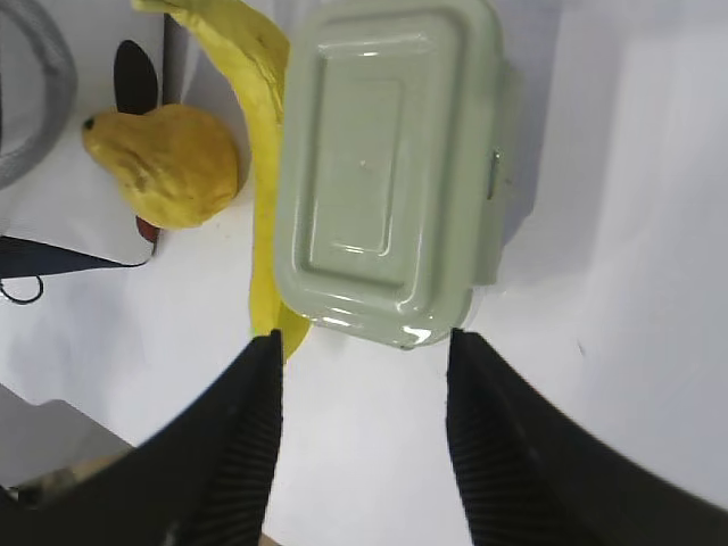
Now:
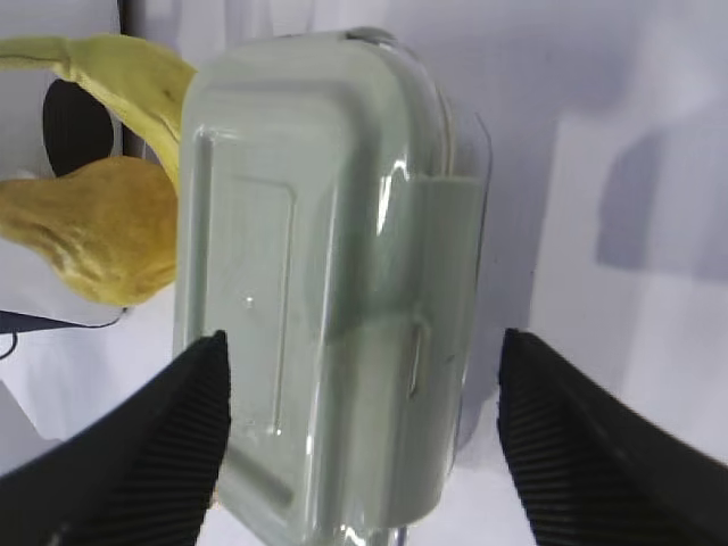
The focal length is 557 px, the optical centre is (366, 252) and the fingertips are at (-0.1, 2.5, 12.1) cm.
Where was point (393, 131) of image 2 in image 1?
[481, 30]
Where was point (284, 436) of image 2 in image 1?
[395, 246]
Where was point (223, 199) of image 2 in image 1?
[340, 95]
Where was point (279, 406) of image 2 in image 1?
[388, 230]
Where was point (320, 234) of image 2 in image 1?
[430, 102]
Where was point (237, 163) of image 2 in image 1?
[350, 70]
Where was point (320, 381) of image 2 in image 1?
[428, 192]
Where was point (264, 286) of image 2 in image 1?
[375, 150]
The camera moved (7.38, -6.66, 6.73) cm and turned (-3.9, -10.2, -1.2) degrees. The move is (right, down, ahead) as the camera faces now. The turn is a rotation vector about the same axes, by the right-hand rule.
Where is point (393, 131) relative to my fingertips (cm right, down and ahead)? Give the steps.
Same point in image 1: (481, 30)
Lens distortion: small
Without the rotation = (481, 30) rotated by (3.9, 10.2, 1.2) degrees = (601, -26)
Shift in x = 601 - 393 = 208 px
Pixels from centre = 601 - 366 = 235 px
Depth = (focal length * move right - pixels from centre * move ahead) / shift = (557 * 7.38 - 235 * 6.73) / 208 = (4110.66 - 1581.55) / 208 = 2529.11 / 208 = 12.2 cm
Right of the camera = (x - centre x) * depth / focal length = (393 - 366) * 12.2 / 557 = 0.6 cm
Down from the camera = (y - centre y) * depth / focal length = (131 - 252) * 12.2 / 557 = -2.7 cm
Offset = (right, down, depth) - fingertips = (0.6, -2.7, 12.2) - (-0.1, 2.5, 12.1) = (0.7, -5.2, 0.1) cm
Between the fingers? no
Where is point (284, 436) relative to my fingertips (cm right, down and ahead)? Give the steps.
Same point in image 1: (395, 246)
Lens distortion: small
Without the rotation = (395, 246) rotated by (3.9, 10.2, 1.2) degrees = (497, 209)
Shift in y = 209 - 436 = -227 px
Pixels from centre = 209 - 252 = -43 px
Depth = (focal length * move down - pixels from centre * move ahead) / shift = (557 * (-6.66) - (-43) * 6.73) / (-227) = (-3709.62 - (-289.39)) / (-227) = -3420.23 / (-227) = 15.1 cm
Right of the camera = (x - centre x) * depth / focal length = (284 - 366) * 15.1 / 557 = -2.2 cm
Down from the camera = (y - centre y) * depth / focal length = (436 - 252) * 15.1 / 557 = 5.0 cm
Offset = (right, down, depth) - fingertips = (-2.2, 5.0, 15.1) - (-0.1, 2.5, 12.1) = (-2.1, 2.5, 3.0) cm
Between the fingers? no
